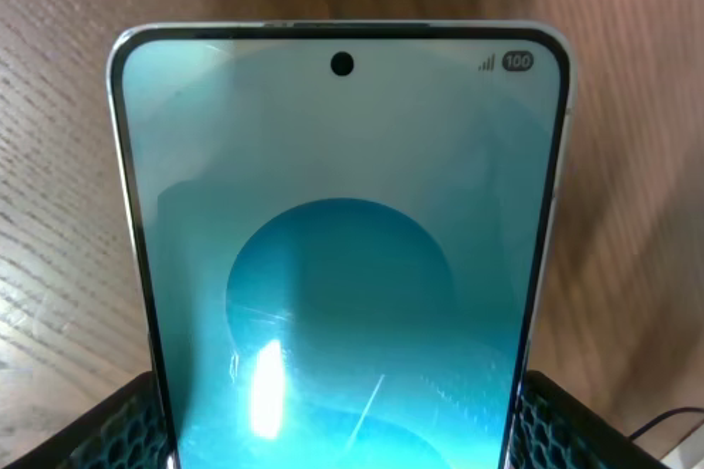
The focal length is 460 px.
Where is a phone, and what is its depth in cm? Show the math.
Pixel: (342, 145)
Edge pixels: (136, 257), (542, 257)
Apparent span = 542 - 136 = 406 px
Physical span: about 6.9 cm
Distance from the camera = focal length * physical span / apparent span = 460 * 6.9 / 406 = 7.8 cm
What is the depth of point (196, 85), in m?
0.07
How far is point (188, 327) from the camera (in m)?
0.08
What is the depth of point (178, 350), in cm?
8.4
